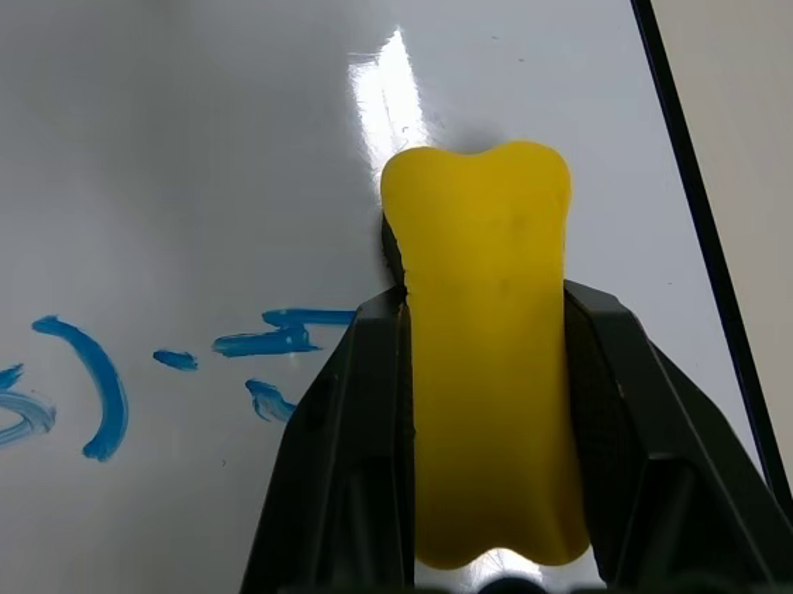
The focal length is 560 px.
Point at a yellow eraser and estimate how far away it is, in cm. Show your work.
Position in the image: (478, 220)
Edges: (474, 154), (494, 547)
Size in the image = sqrt((494 - 474)^2 + (547 - 154)^2) = 394 px
True size: about 5.8 cm
Depth = focal length * true size / size in the image = 560 * 5.8 / 394 = 8.2 cm
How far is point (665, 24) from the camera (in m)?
0.12
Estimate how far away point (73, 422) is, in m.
0.10
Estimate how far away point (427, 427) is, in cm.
8.0
